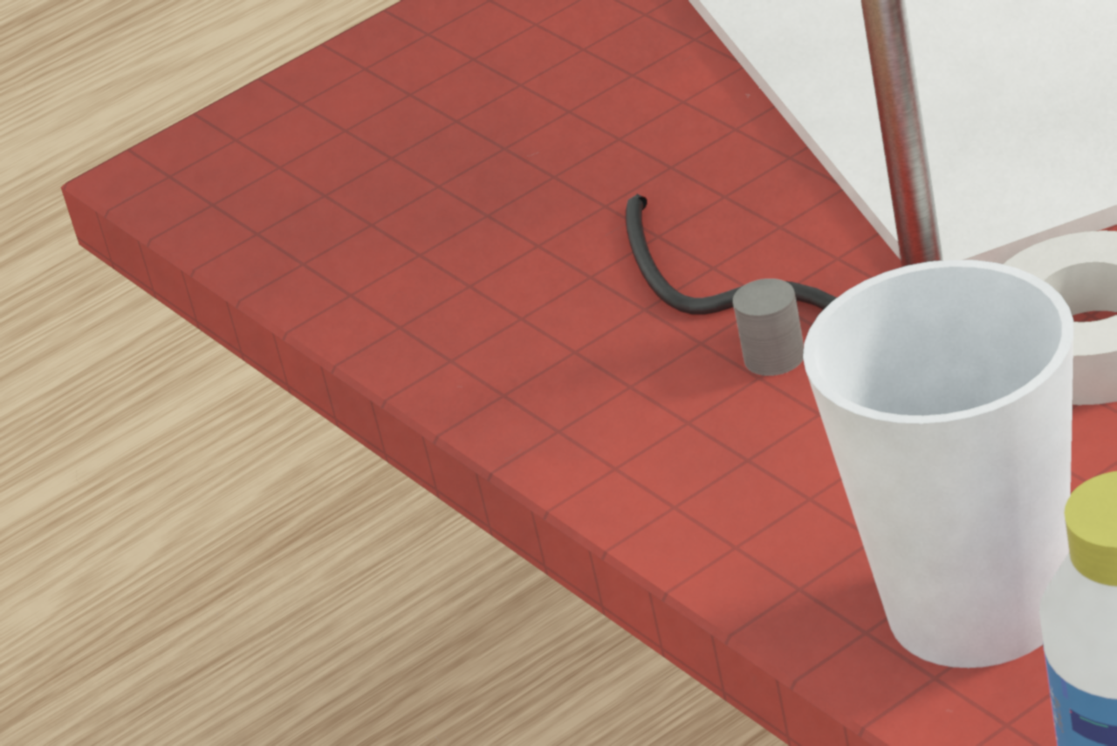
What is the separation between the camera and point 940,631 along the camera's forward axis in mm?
1001

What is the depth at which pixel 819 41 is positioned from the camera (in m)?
1.277

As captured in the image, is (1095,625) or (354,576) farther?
(354,576)

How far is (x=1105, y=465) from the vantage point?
1069 millimetres

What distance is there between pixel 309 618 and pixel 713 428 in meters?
1.001

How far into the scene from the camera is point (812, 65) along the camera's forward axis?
1266mm

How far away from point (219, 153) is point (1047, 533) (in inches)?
16.97

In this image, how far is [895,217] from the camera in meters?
1.136

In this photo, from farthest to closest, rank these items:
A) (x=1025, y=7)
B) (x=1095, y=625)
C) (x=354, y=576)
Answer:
(x=354, y=576) > (x=1025, y=7) > (x=1095, y=625)

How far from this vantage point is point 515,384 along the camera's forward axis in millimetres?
1157

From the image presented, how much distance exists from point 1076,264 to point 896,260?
0.241 ft

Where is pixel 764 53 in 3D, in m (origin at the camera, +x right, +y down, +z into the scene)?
(0.074, -0.114, 1.278)

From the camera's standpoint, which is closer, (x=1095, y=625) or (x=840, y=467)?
(x=1095, y=625)

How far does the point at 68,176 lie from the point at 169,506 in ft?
1.374

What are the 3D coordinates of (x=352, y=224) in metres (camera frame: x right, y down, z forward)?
(-0.072, -0.052, 1.251)

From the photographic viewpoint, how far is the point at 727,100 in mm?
1271

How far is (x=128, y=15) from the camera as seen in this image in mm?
2717

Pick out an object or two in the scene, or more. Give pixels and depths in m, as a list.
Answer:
- cup (960, 474): 0.956 m
